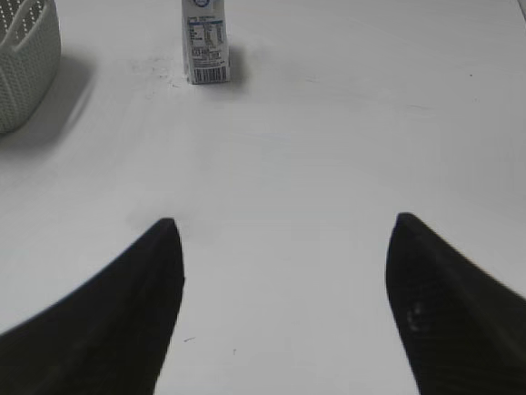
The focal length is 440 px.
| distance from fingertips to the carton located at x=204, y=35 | 33.0 cm |
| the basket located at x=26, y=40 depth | 35.4 cm |
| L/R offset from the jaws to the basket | Left 20.1 cm |
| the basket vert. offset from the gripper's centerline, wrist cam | Up 1.2 cm |
